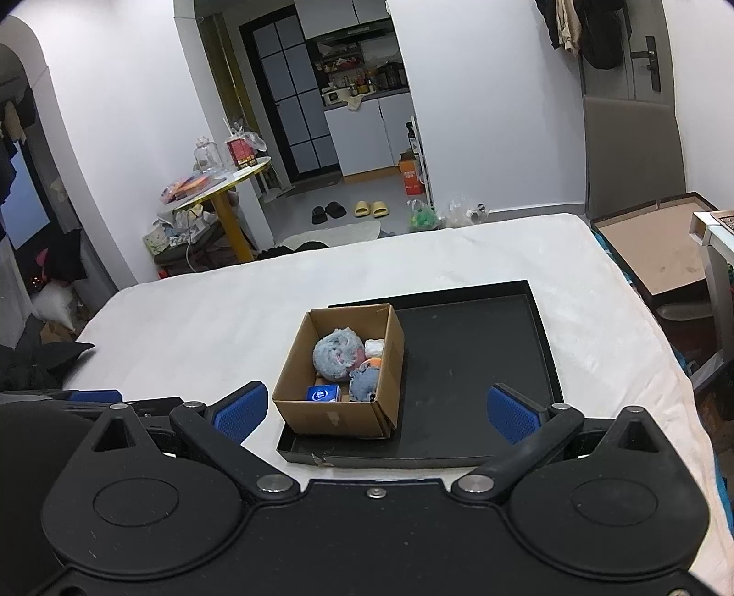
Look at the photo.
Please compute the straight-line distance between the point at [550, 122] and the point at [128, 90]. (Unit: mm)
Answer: about 2367mm
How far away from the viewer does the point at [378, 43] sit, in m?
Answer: about 2.518m
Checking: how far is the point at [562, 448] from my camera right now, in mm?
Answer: about 71mm
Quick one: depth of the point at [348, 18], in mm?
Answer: about 2122mm
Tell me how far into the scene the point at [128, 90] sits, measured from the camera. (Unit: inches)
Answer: about 51.0in
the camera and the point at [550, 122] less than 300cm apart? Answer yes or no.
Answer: yes
